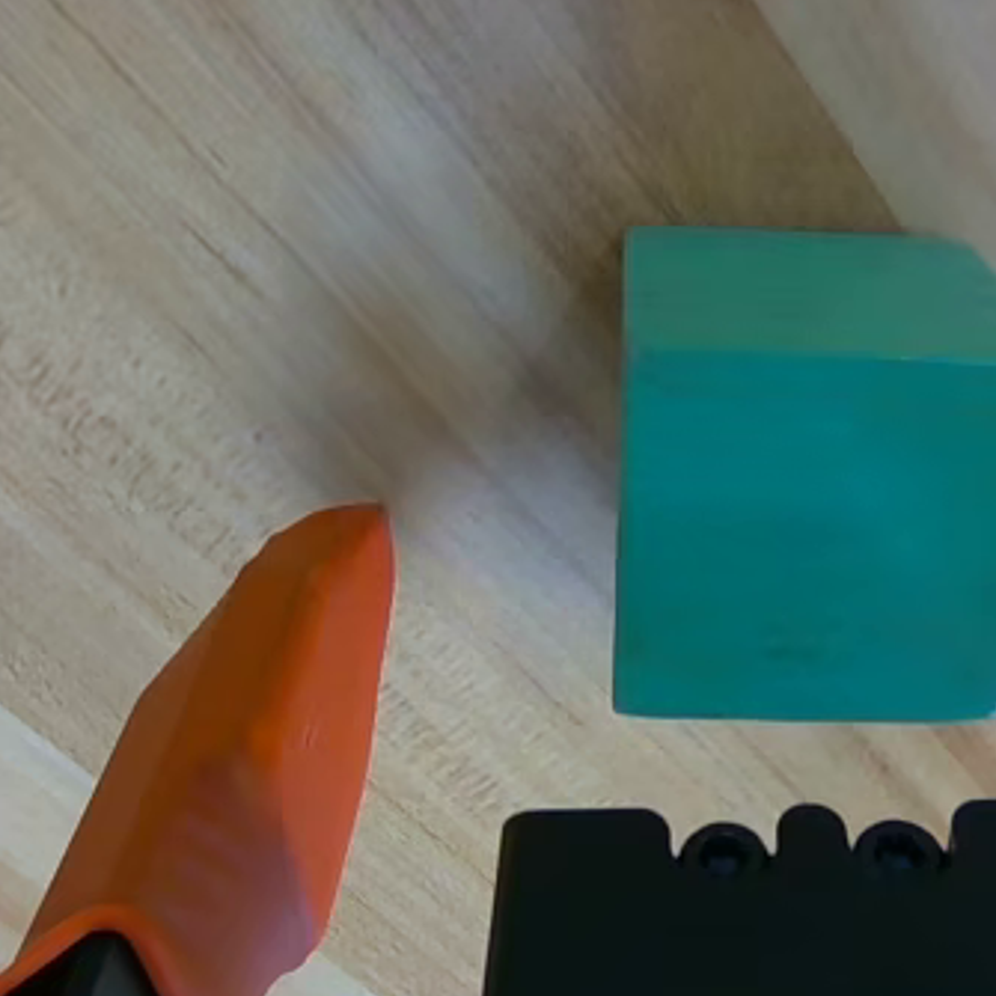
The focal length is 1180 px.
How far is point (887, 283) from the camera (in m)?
0.12
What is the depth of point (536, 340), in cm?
14.3
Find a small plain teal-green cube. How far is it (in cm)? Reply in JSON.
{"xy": [845, 402], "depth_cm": 10.6}
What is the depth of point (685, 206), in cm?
13.6
